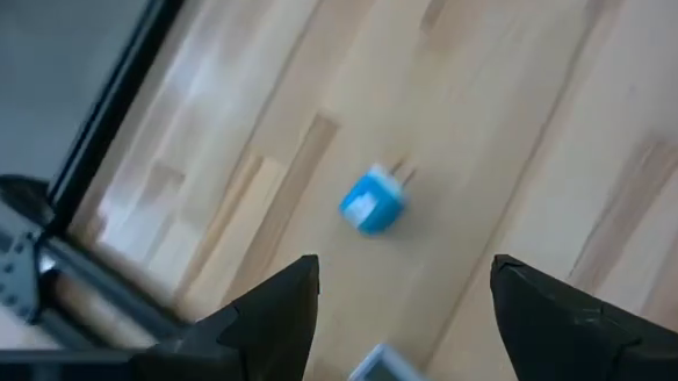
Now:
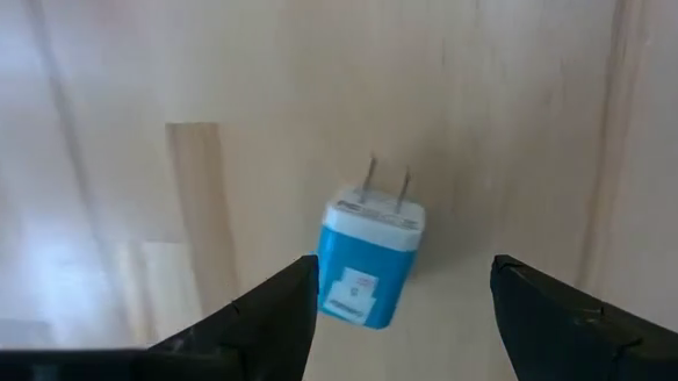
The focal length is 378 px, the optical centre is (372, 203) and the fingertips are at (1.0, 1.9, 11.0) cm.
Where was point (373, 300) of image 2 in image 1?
[369, 214]
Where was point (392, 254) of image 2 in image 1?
[389, 198]
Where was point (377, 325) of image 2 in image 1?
[363, 230]
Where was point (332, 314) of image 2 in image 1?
[344, 216]
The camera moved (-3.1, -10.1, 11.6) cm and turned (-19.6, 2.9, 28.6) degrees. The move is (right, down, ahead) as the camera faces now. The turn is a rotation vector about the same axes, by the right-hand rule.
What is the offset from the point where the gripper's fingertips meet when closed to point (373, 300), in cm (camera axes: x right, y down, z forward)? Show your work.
Match in image 1: (369, 214)
Lens distortion: small
Without the rotation = (369, 214) rotated by (19.6, -2.9, -28.6) degrees = (323, 91)
Disparity in y = 91 - 300 = -209 px
Pixels from centre = 91 - 203 = -112 px
Depth = (focal length * move down - pixels from centre * move ahead) / disparity = (378 * (-10.1) - (-112) * 11.6) / (-209) = (-3817.8 - (-1299.2)) / (-209) = -2518.6 / (-209) = 12.1 cm
Right of the camera = (x - centre x) * depth / focal length = (373 - 372) * 12.1 / 378 = 0.0 cm
Down from the camera = (y - centre y) * depth / focal length = (300 - 203) * 12.1 / 378 = 3.1 cm
Offset = (right, down, depth) - fingertips = (0.0, 3.1, 12.1) - (1.0, 1.9, 11.0) = (-1.0, 1.2, 1.1) cm
Would the fingertips close on that exact spot? maybe
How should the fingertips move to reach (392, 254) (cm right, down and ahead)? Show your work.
Match in image 1: (389, 198)
Lens distortion: small
Without the rotation = (389, 198) rotated by (19.6, -2.9, -28.6) degrees = (333, 65)
Disparity in y = 65 - 254 = -189 px
Pixels from centre = 65 - 203 = -138 px
Depth = (focal length * move down - pixels from centre * move ahead) / disparity = (378 * (-10.1) - (-138) * 11.6) / (-189) = (-3817.8 - (-1600.8)) / (-189) = -2217 / (-189) = 11.7 cm
Right of the camera = (x - centre x) * depth / focal length = (392 - 372) * 11.7 / 378 = 0.6 cm
Down from the camera = (y - centre y) * depth / focal length = (254 - 203) * 11.7 / 378 = 1.6 cm
Offset = (right, down, depth) - fingertips = (0.6, 1.6, 11.7) - (1.0, 1.9, 11.0) = (-0.4, -0.3, 0.7) cm
Would the fingertips close on that exact spot? maybe
